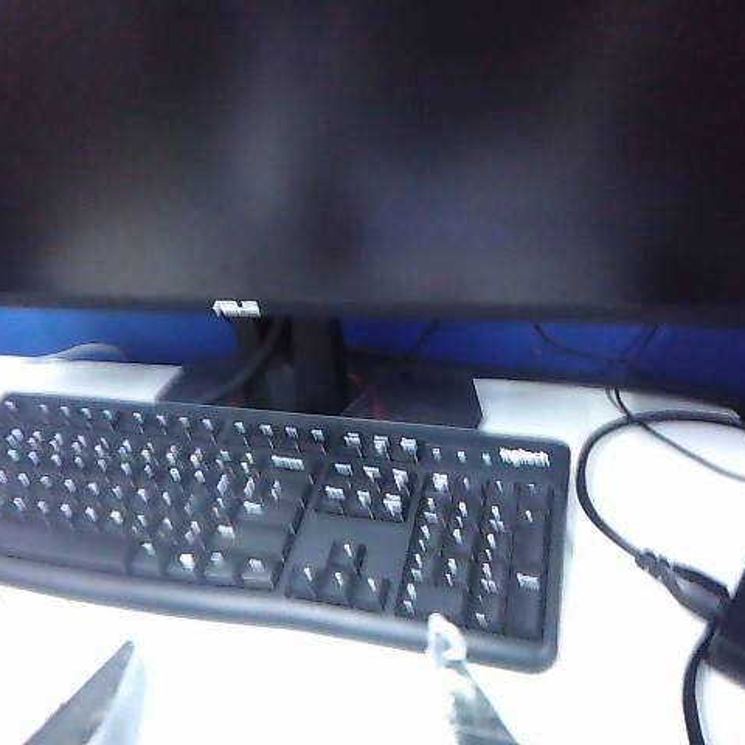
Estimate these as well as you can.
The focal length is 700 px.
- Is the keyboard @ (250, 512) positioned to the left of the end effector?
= Yep.
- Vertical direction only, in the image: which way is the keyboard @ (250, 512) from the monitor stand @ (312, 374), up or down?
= down
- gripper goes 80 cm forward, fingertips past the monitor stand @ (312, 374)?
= Yep.
